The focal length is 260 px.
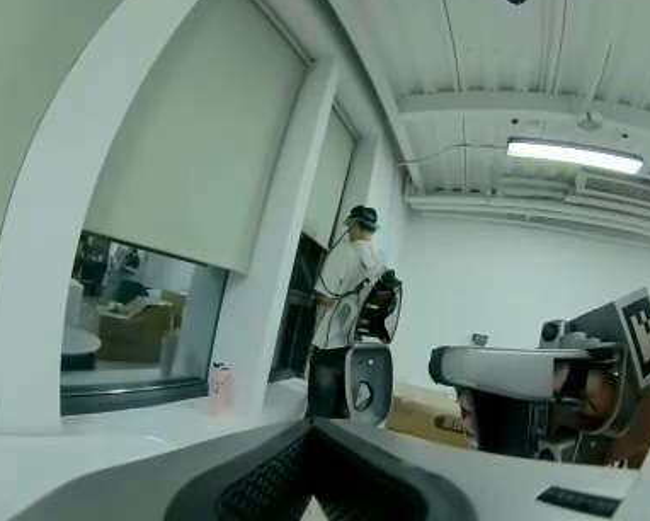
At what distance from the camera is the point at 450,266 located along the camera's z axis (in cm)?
297.6

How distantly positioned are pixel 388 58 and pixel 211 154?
1538 mm

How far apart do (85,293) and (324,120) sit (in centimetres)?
145.8

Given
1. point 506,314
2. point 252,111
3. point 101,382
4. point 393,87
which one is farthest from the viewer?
point 506,314

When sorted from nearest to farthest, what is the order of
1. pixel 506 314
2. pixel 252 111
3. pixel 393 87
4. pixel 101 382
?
pixel 101 382 < pixel 252 111 < pixel 393 87 < pixel 506 314

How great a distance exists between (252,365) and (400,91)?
2.293 metres

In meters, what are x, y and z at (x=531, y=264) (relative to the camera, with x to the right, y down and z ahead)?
(2.425, -0.011, 2.588)

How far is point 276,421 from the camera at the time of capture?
124.1 cm

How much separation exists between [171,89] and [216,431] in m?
1.413

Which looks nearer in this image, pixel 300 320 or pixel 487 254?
pixel 300 320

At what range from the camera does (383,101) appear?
1855 millimetres

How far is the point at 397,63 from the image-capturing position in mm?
1691

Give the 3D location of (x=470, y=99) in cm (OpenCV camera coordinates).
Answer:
(110.3, -125.3, 170.3)

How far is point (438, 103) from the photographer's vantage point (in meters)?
1.821

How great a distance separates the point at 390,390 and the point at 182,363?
3.688 feet

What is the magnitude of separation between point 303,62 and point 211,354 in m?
1.872

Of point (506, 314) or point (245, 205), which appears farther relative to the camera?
point (506, 314)

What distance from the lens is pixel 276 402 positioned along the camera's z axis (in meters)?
1.347

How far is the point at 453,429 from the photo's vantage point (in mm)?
1397

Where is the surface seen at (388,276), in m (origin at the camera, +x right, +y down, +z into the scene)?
(0.325, 0.079, 1.292)

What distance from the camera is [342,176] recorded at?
210.5 cm

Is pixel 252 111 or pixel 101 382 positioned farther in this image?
pixel 252 111

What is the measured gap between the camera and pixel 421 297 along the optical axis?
3008mm
